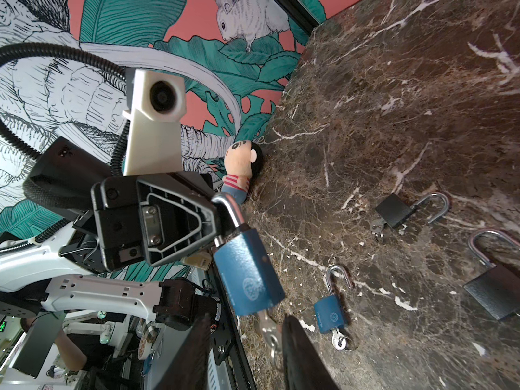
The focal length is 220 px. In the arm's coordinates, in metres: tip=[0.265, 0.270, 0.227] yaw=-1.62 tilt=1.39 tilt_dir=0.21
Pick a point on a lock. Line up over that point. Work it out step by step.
Lock: at (247, 272)
Where the gripper would land: (445, 378)
Offset right in the image ≈ 0.006 m, after correcting for the viewing angle (in raw pixels, the point is left of the landing spot)
Offset up in the image ≈ 0.021 m
Image right, in the arm's axes = (cos(yaw), sin(yaw)) = (cos(-1.62), sin(-1.62)) = (-0.049, -0.999)
Image up, in the arm's axes = (-sin(yaw), cos(yaw)) = (0.999, -0.049)
Move = offset right × image right + offset up × image up = 0.006 × (-0.049, -0.999) + 0.021 × (0.999, -0.049) = (0.021, -0.007) m
Goal = tip + move = (0.265, 0.270) + (0.021, -0.007) = (0.286, 0.263) m
Distance to move = √(0.021² + (-0.007)²) = 0.022 m
Lined up to begin with (within 0.02 m)? 0.022 ≥ 0.02, so no
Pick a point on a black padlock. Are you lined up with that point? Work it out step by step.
Black padlock: at (500, 291)
Where the gripper would land: (445, 378)
Offset right in the image ≈ 0.068 m
Offset up in the image ≈ 0.041 m
Image right, in the arm's axes = (cos(yaw), sin(yaw)) = (cos(-1.62), sin(-1.62)) = (-0.049, -0.999)
Image up, in the arm's axes = (-sin(yaw), cos(yaw)) = (0.999, -0.049)
Move = offset right × image right + offset up × image up = 0.068 × (-0.049, -0.999) + 0.041 × (0.999, -0.049) = (0.038, -0.070) m
Goal = tip + move = (0.265, 0.270) + (0.038, -0.070) = (0.303, 0.200) m
Distance to move = √(0.038² + (-0.070)²) = 0.080 m
Lined up (within 0.02 m)? 0.080 ≥ 0.02, so no
